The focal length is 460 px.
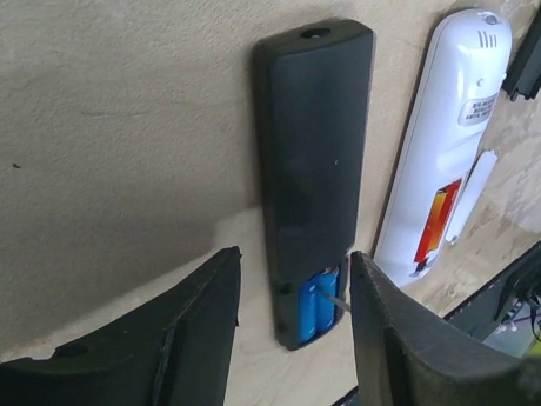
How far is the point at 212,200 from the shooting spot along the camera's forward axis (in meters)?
0.14

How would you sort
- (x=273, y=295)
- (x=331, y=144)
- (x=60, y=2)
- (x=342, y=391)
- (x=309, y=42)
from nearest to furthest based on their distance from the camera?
(x=60, y=2), (x=309, y=42), (x=331, y=144), (x=273, y=295), (x=342, y=391)

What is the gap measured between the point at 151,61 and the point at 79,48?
16 millimetres

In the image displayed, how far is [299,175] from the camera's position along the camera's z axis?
0.478 feet

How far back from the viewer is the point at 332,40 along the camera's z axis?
12.3 cm

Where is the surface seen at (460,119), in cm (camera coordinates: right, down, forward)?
(7.7, -3.4, 17.7)

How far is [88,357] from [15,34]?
0.06 meters

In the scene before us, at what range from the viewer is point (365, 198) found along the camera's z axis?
204 millimetres

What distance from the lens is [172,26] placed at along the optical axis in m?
0.11

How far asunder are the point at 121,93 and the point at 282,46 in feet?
0.14

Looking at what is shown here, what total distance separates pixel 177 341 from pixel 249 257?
0.09 meters

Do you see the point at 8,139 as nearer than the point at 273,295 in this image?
Yes

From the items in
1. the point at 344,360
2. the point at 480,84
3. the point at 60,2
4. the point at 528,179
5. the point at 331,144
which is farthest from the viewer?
the point at 528,179

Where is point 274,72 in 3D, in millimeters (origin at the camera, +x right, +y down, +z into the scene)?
(1, -34, 119)

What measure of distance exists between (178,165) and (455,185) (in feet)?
0.45

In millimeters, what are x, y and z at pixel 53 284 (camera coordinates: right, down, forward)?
(-56, 21, 126)

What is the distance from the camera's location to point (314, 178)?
15.0 centimetres

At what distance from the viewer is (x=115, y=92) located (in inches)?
4.25

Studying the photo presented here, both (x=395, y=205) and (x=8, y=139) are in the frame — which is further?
(x=395, y=205)

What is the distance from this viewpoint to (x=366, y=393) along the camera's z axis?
100mm

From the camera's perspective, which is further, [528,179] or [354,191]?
[528,179]

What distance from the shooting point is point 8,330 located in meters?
0.13

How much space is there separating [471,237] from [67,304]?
28.7 centimetres
